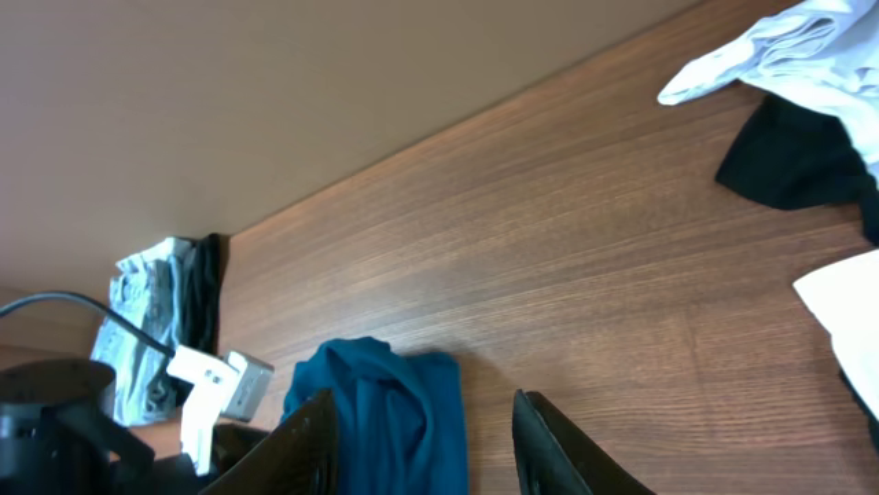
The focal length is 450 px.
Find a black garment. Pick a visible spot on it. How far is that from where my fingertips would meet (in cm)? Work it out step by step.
Where the fingertips would meet: at (434, 410), depth ≈ 9.5 cm
Black garment: at (791, 167), depth ≈ 33.0 cm
Forward = object depth − fingertip depth = 33.0 − 9.5 = 23.5 cm
Right of the fingertips ≈ 26.8 cm
Down from the fingertips ≈ -9.4 cm
Straight-line distance = √(forward² + right² + down²) = √(23.5² + 26.8² + (-9.4)²) = 36.9 cm
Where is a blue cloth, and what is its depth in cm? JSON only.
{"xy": [394, 392], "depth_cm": 39.4}
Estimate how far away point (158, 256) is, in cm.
74.6
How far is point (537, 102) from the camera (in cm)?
49.7
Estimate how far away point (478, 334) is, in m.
0.443
